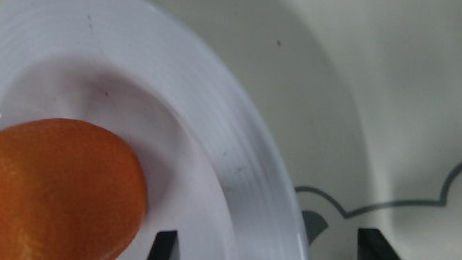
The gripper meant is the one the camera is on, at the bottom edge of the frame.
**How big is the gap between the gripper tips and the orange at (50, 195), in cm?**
Approximately 8.2 centimetres.

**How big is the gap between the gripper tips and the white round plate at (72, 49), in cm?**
Approximately 11.7 centimetres.

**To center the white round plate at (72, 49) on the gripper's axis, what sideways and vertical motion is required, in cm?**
Left 8.3 centimetres, up 7.2 centimetres.

